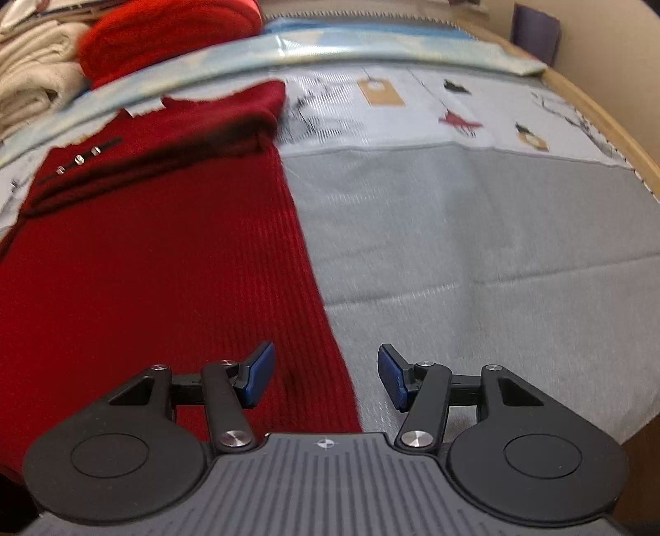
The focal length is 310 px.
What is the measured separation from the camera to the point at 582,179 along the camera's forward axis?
33.4cm

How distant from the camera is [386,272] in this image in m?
0.243

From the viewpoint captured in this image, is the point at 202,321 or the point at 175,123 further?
the point at 175,123

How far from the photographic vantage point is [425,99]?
1.430 ft

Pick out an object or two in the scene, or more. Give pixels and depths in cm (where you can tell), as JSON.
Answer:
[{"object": "folded red blanket", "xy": [164, 37], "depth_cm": 56.8}, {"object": "wooden bed rail", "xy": [606, 120]}, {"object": "grey sheet", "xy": [474, 247], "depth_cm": 25.7}]

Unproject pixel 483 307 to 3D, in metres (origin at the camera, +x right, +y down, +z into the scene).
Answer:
(0.123, 0.023, 0.223)

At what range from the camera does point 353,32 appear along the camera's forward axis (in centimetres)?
67.1

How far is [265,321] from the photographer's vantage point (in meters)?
0.210

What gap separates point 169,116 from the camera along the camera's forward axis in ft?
1.305

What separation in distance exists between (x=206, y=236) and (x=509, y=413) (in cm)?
26.0

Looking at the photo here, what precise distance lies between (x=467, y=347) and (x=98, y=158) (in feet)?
1.612

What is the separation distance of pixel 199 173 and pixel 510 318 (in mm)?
340

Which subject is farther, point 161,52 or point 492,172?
point 161,52

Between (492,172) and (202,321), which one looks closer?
(202,321)

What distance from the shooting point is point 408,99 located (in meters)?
0.436

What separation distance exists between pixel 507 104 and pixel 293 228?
519 millimetres

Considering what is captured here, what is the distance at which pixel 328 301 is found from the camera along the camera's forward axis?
0.228 m

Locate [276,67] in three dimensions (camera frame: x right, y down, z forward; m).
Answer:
(-0.111, -0.448, 0.537)
